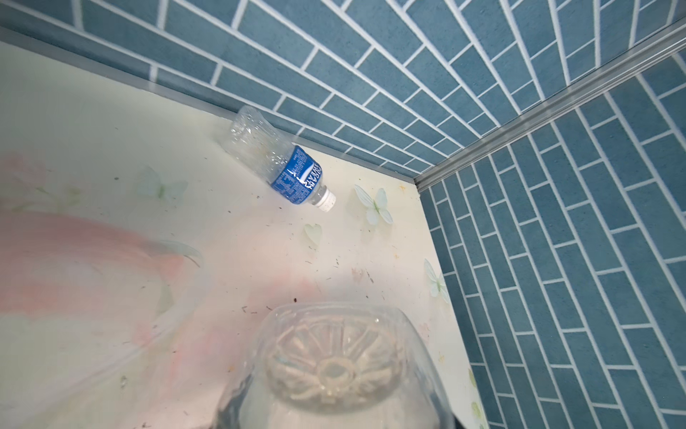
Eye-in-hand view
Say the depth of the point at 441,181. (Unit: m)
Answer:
0.695 meters.
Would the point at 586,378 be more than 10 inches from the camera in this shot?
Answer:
Yes.
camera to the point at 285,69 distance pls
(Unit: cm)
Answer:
32.5 centimeters.
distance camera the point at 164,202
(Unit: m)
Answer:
0.255 meters.
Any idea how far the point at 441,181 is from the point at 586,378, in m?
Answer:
0.496 meters.
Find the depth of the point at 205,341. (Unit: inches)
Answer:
9.4 inches.
